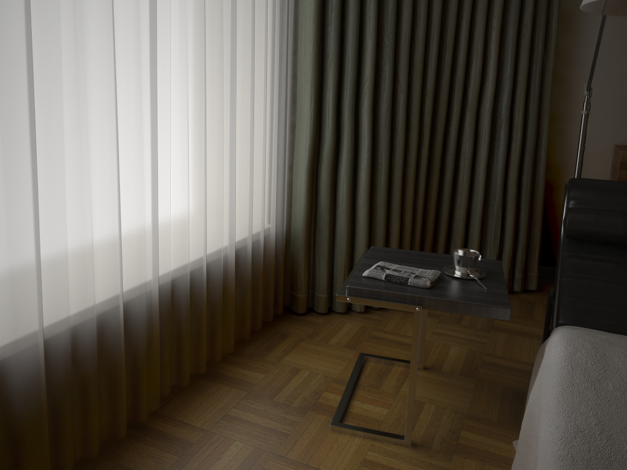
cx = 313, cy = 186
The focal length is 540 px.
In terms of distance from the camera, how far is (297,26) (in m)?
2.58

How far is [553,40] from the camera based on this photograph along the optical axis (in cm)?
302

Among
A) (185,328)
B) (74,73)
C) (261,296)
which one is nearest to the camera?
(74,73)

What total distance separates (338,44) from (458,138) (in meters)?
0.93

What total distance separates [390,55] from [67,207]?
5.64ft

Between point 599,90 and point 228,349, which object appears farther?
point 599,90

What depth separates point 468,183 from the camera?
9.94 ft

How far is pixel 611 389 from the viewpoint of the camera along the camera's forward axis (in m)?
1.29

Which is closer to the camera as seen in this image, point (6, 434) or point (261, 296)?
point (6, 434)

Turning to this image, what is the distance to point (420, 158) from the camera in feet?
9.46

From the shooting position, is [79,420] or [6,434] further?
[79,420]

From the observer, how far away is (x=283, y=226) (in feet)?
8.59

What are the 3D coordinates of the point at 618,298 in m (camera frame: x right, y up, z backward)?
(1.15, -0.43, -2.04)

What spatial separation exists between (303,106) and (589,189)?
4.38 feet

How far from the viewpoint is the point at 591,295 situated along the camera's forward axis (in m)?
2.07

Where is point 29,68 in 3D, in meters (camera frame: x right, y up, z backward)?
(-0.68, 0.28, -1.29)

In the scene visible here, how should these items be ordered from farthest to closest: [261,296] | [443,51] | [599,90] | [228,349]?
[599,90] → [443,51] → [261,296] → [228,349]

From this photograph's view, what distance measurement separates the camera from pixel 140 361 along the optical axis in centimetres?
177

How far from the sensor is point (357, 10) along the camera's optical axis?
8.35ft

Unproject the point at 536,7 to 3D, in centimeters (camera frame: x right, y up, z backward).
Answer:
(122, 98, -297)

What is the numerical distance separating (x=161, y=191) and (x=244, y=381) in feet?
2.81

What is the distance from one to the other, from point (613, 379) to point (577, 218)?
3.36 feet

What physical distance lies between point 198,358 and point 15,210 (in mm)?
1051
